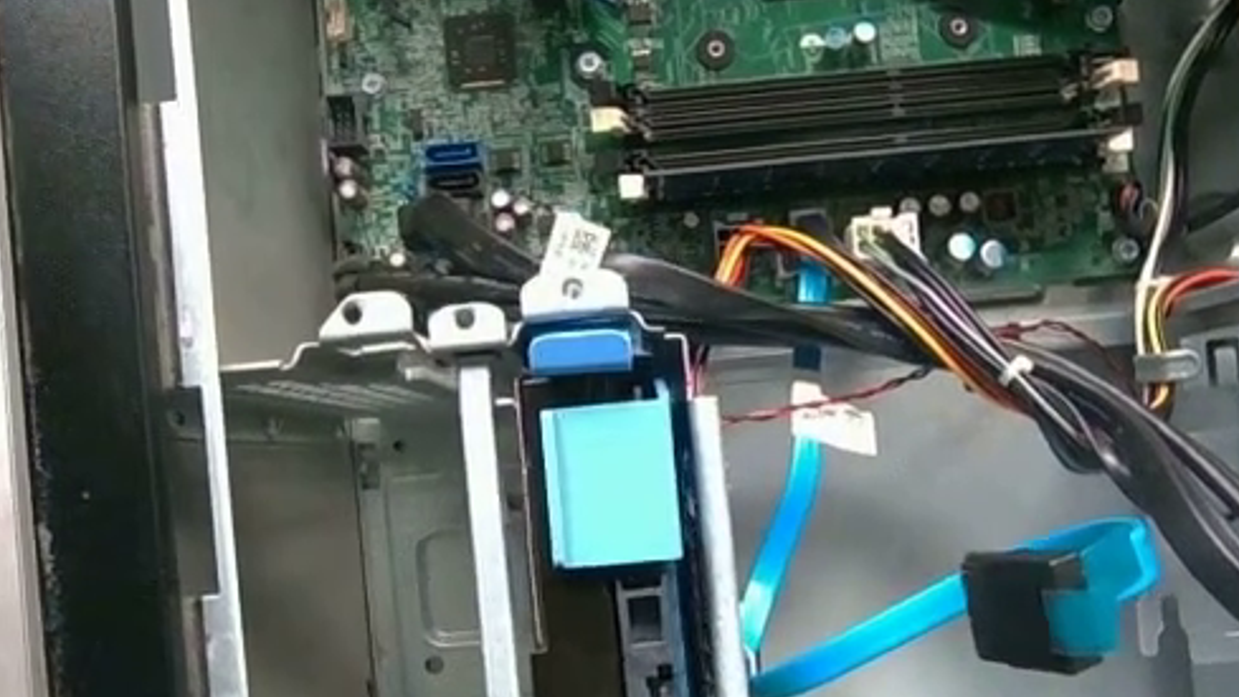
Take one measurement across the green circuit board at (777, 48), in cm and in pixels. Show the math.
Physical size ≈ 24.0 cm
Opposite edges: (323, 48), (1111, 48)
Size in pixels = 1111 − 323 = 788 px
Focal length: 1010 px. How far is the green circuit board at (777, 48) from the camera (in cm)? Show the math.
Depth = focal length × physical size / size in pixels = 1010 × 24.0 / 788 = 30.8 cm
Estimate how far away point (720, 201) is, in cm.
30.1
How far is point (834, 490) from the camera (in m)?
0.322
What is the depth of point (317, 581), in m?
0.267
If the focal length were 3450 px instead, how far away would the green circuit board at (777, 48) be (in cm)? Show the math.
Depth = focal length × physical size / size in pixels = 3450 × 24.0 / 788 = 105.1 cm
